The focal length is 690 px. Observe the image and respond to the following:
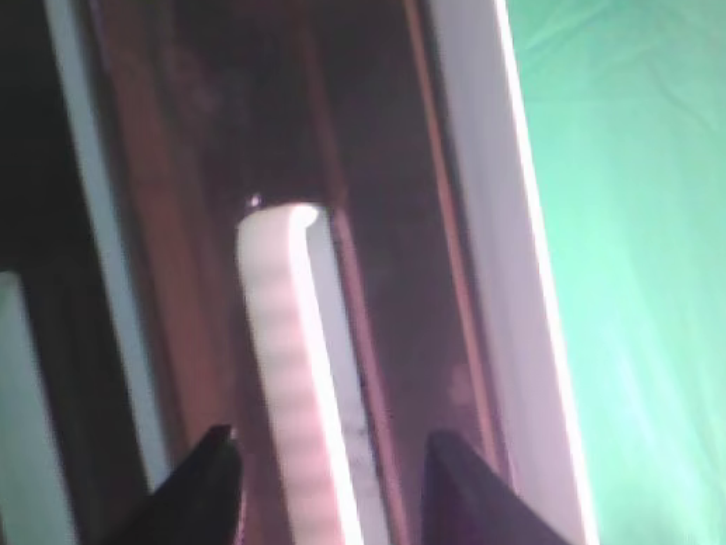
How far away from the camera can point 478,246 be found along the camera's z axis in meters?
0.16

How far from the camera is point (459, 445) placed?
0.11 m

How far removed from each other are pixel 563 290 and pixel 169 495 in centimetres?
31.9

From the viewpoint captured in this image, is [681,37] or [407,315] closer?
[407,315]

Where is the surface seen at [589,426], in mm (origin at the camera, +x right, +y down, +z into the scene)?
(124, 85, 386)

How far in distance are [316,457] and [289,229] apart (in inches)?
1.82

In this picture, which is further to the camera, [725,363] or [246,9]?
[725,363]

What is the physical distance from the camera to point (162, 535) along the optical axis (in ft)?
0.26

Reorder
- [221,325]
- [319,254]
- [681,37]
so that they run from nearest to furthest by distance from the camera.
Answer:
[319,254]
[221,325]
[681,37]

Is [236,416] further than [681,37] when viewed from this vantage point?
No

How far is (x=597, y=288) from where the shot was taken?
374 mm

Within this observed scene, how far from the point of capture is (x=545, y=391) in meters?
0.16

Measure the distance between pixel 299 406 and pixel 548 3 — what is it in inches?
11.65

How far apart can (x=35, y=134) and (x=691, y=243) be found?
1.025 feet

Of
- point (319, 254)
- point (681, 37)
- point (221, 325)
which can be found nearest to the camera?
point (319, 254)

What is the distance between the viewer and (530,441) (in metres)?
0.16

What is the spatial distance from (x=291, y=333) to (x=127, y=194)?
0.210 feet

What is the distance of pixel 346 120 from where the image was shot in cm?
15.9

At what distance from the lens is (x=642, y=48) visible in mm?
352

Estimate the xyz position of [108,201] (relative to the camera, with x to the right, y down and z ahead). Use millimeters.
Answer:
(-63, -18, 170)

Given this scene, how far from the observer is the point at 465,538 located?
0.300ft

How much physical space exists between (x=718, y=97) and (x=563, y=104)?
0.234 feet

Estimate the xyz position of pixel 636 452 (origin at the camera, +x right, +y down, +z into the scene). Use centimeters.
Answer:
(14.8, 9.8, 38.2)
